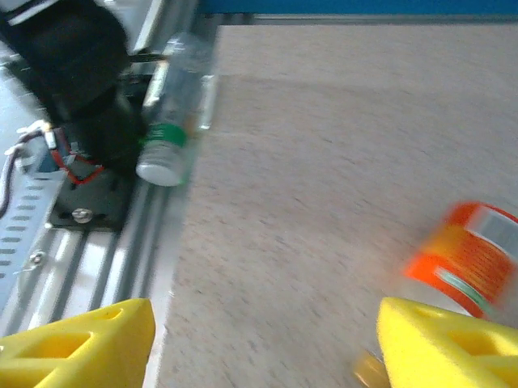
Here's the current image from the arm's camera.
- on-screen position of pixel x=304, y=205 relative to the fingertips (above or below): above
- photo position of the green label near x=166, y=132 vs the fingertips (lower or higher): higher
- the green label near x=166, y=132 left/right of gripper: left
